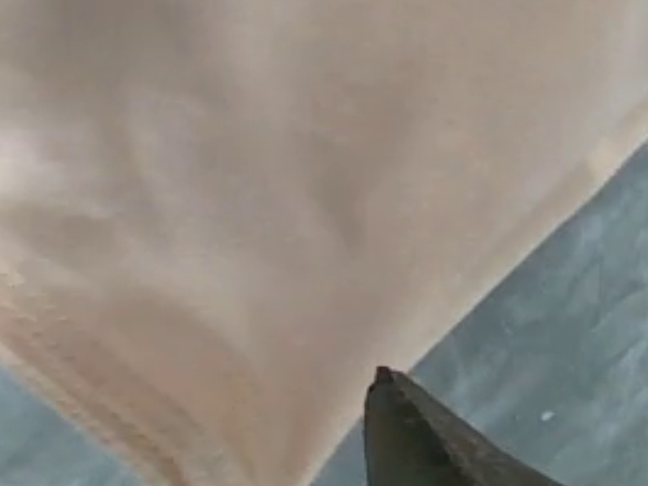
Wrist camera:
How far does the camera sit from pixel [204, 15] (centimeters)? Reply in plain English.

I'd say 16.4 cm.

distance from camera to pixel [416, 172] (centimeters)? Reply in plain English.

18.8 cm, roughly.

How far does the camera sit from pixel [475, 20] (centimeters)? Reply in plain English.

Estimated at 17.8 cm.

Which has the larger distance to the camera, pixel [629, 340] or pixel [169, 181]? Reply in plain English.

Pixel [629, 340].

How far do you reckon pixel [416, 172] is from pixel [563, 113] (centimeters)? Reply in plain English.

approx 2.7 cm

